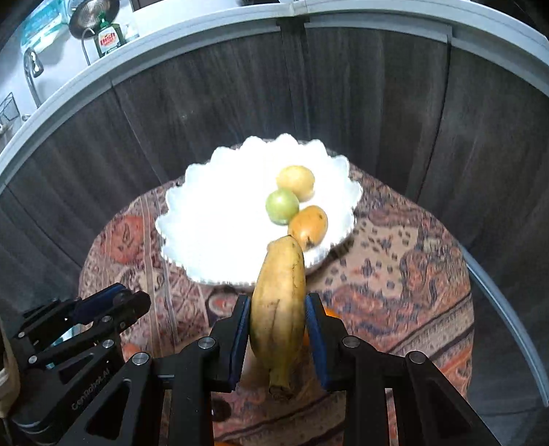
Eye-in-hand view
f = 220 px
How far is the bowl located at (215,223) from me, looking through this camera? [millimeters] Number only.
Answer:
350
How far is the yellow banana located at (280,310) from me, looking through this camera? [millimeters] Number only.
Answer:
105
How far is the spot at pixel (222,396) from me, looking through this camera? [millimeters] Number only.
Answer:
186
